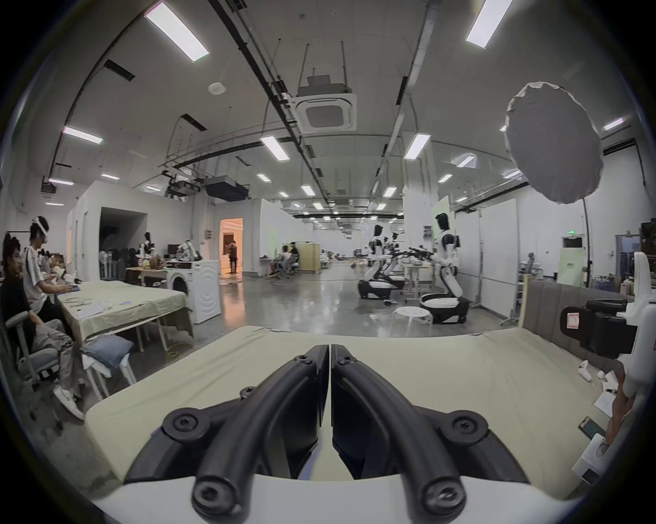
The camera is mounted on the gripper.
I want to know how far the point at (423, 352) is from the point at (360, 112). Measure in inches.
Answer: 246.6
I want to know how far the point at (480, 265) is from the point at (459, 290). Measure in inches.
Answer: 43.4
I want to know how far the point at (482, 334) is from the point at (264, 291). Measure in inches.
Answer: 182.8
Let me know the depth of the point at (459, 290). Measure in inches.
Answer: 93.6
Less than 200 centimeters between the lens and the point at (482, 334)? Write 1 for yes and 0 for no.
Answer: 1
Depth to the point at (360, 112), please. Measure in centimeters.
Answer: 461.3
